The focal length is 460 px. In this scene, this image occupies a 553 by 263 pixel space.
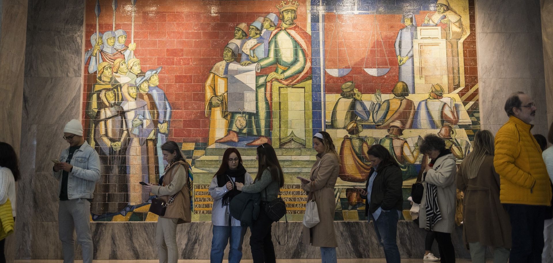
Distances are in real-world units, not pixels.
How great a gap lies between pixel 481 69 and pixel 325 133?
3978mm

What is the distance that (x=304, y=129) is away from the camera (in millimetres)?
7711

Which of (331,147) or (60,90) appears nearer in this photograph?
(331,147)

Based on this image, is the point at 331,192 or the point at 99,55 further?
the point at 99,55

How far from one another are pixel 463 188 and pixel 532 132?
3.52 meters

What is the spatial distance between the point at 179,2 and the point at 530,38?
20.0ft

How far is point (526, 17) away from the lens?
25.8 feet

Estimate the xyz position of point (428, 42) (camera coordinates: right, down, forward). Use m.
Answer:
(2.64, -1.55, 7.91)

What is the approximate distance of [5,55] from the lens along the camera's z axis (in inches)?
228

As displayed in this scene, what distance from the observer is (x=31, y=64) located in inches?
303

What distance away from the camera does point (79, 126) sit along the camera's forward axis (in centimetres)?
551

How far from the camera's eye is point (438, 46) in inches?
311

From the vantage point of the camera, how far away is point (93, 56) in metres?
7.78

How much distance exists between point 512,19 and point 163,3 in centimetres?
605

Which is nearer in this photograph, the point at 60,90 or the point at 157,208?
the point at 157,208

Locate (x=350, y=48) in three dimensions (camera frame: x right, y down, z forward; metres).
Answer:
(1.27, -1.44, 7.88)

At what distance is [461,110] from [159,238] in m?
5.39

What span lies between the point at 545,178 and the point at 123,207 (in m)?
6.06

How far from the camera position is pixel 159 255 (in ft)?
17.4

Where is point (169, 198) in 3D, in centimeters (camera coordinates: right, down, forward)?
(-123, 77, 527)

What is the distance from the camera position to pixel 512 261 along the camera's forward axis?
3840 millimetres
